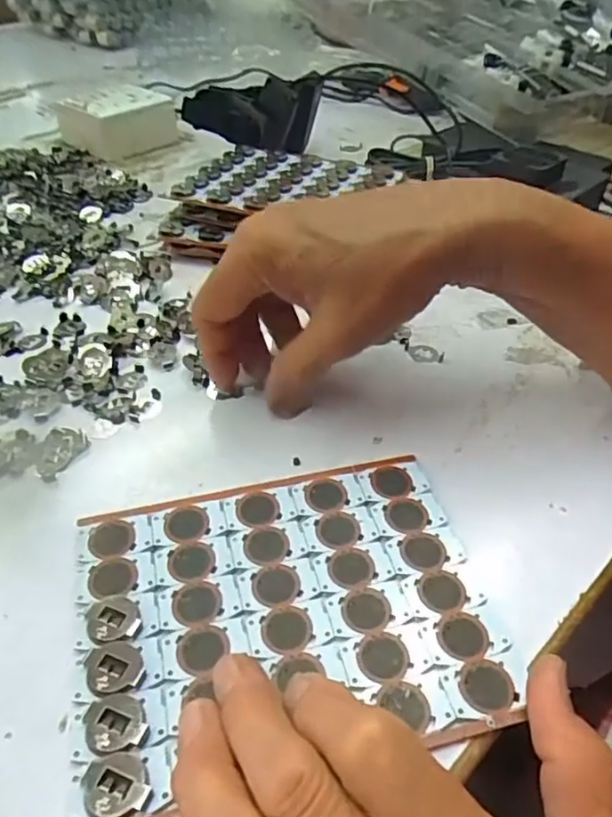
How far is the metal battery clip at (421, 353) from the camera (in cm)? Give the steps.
Opposite edges: (404, 349), (444, 356)
Actual size ≈ 2.3 cm
Apparent size = √((444 − 404)² + (356 − 349)²) = 41 px
Focal length ≈ 590 px
Distance from the camera = focal length × actual size ÷ apparent size = 590 × 2.3 ÷ 41 = 33.1 cm
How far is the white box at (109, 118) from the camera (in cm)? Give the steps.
Opposite edges: (62, 138), (174, 106)
Actual size ≈ 11.6 cm
Apparent size = √((174 − 62)² + (138 − 106)²) = 116 px
Distance from the camera = focal length × actual size ÷ apparent size = 590 × 11.6 ÷ 116 = 59.0 cm
